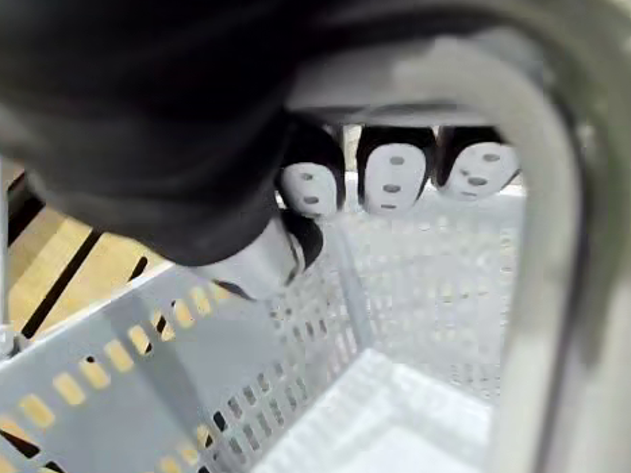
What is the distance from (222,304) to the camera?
0.271 m

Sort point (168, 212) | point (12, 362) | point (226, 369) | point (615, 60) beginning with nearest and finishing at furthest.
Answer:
1. point (615, 60)
2. point (168, 212)
3. point (12, 362)
4. point (226, 369)

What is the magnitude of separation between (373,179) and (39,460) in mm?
218

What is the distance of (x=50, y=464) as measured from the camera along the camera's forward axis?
208 millimetres

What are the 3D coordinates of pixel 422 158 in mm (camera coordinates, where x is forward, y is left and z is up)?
(93, -24, 18)

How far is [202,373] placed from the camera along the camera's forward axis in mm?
269

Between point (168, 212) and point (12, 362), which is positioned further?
point (12, 362)

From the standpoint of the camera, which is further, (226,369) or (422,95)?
(226,369)

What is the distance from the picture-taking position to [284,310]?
0.313 m

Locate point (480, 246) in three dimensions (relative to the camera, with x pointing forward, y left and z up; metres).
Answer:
(0.257, -0.104, -0.006)

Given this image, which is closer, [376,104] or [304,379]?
[376,104]

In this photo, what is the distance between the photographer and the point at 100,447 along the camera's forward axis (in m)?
0.224

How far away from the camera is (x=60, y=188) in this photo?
6.5cm

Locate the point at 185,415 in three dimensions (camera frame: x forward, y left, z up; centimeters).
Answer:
(26.4, 8.3, -11.5)

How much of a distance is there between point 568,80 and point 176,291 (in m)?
0.233

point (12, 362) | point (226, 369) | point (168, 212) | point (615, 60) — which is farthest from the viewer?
point (226, 369)

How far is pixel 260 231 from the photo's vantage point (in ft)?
0.288

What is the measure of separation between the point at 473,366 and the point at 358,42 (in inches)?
12.18

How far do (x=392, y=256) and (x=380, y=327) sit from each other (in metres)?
0.085

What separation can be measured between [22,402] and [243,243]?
18.9 cm

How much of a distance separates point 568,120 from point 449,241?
22.8 cm

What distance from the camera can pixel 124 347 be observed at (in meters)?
0.229

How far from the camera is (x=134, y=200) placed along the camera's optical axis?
67mm
